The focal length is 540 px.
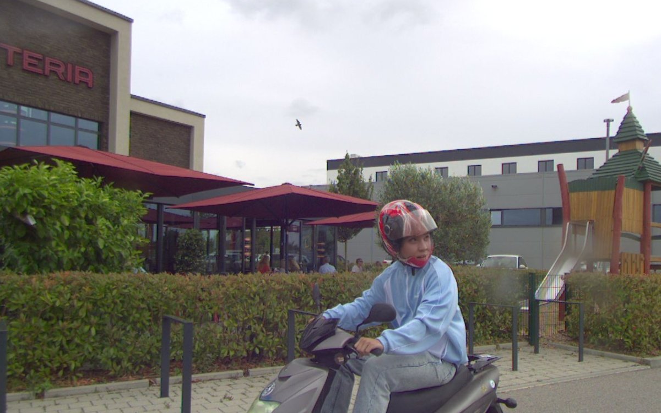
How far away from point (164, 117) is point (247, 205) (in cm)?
773

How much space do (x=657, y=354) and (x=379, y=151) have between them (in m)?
66.6

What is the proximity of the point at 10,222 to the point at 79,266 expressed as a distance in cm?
90

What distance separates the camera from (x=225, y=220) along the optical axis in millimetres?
21272

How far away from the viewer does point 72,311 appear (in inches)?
220

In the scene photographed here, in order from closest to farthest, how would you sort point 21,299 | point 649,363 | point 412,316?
point 412,316, point 21,299, point 649,363

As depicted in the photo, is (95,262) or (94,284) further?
(95,262)

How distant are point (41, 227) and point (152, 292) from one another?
1.48 m

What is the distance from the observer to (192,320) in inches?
249

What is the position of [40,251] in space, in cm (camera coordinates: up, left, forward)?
(-53, 347, 640)

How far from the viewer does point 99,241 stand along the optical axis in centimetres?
645

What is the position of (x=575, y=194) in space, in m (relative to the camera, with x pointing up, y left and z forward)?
(0.28, -6.00, 13.51)

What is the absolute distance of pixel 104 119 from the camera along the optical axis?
63.5 feet

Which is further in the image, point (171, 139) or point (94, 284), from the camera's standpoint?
point (171, 139)

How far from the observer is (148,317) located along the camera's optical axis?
20.1 ft

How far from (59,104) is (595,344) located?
17279 mm

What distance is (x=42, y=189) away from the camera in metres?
6.02

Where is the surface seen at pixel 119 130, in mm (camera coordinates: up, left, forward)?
(2585, 7493, 19316)

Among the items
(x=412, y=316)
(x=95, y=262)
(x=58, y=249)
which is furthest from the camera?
(x=95, y=262)

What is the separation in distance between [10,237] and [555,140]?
213 ft

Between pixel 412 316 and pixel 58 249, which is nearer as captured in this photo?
pixel 412 316

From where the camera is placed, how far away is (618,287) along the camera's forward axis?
8178mm

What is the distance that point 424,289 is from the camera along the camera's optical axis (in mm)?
2962
